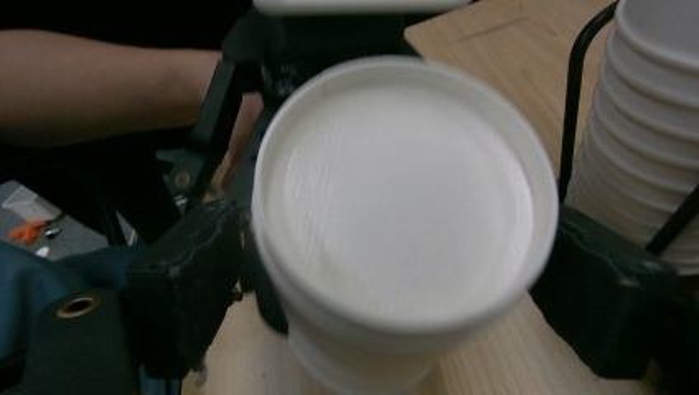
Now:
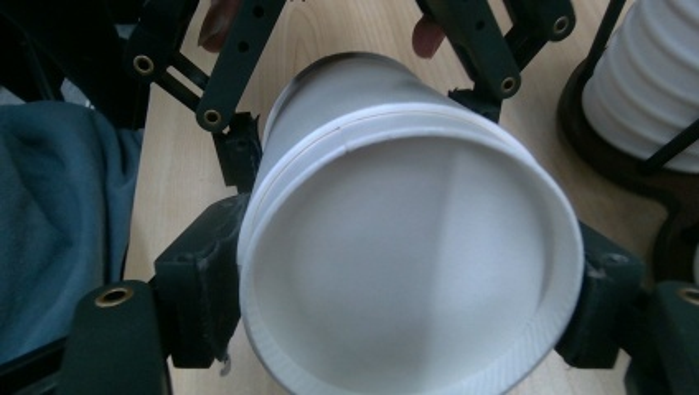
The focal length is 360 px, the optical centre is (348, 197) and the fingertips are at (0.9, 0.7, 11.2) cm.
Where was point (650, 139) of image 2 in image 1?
[646, 225]
